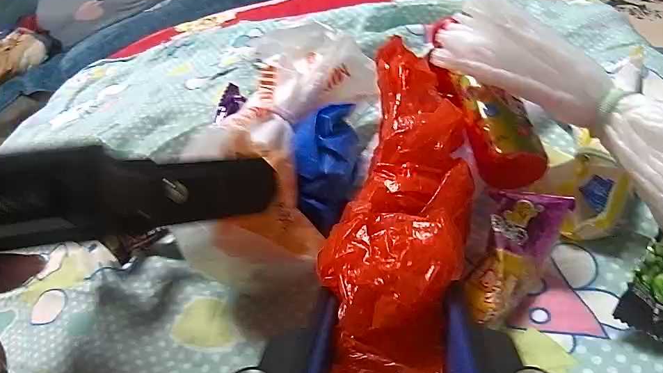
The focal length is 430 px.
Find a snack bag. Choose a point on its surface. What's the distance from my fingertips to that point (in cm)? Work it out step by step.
Where the fingertips would meet: pixel (387, 318), depth: about 12.9 cm
Snack bag: pixel (393, 254), depth: about 11.5 cm
Forward = object depth - fingertip depth = 11.5 - 12.9 = -1.4 cm
Right of the fingertips: about 0.1 cm
Down from the fingertips: about -2.2 cm
Distance = sqrt(forward^2 + right^2 + down^2) = sqrt((-1.4)^2 + 0.1^2 + (-2.2)^2) = 2.6 cm
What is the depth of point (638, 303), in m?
0.131
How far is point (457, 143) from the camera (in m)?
0.148
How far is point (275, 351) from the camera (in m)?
0.089
